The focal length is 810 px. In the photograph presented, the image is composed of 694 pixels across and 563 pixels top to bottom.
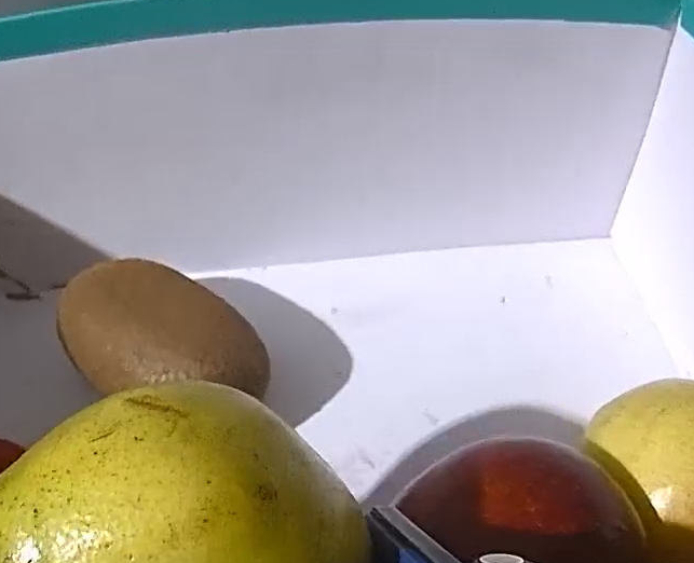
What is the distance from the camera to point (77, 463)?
0.350 feet

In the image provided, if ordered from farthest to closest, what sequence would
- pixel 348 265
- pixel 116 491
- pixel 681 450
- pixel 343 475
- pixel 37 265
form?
pixel 348 265 > pixel 37 265 > pixel 343 475 > pixel 681 450 > pixel 116 491

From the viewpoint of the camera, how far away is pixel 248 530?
0.103 m

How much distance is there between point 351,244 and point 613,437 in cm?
12.3

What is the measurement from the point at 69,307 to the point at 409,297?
0.378 ft

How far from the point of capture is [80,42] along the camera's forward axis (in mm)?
206

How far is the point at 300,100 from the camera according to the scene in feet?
0.772

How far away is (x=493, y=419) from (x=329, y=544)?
0.482ft

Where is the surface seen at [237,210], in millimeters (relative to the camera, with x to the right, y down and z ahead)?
(-35, -23, 263)

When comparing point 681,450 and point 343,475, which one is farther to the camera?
point 343,475

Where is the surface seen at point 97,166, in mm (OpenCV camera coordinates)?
(-76, -36, 239)

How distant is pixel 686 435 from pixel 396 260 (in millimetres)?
133

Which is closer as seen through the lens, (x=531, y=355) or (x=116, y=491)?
(x=116, y=491)

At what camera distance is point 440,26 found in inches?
8.86

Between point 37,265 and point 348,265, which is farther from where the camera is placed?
point 348,265

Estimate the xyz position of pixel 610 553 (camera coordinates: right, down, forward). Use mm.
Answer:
(56, 54, 153)

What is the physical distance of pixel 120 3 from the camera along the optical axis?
0.202m

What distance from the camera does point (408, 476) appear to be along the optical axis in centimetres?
23.5

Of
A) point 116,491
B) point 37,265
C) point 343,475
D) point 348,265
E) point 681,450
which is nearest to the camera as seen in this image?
point 116,491

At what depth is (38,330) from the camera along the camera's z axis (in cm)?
26.0

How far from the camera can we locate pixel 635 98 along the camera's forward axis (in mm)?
256

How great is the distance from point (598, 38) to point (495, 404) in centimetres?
11.9

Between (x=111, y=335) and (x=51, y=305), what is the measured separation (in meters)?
0.059
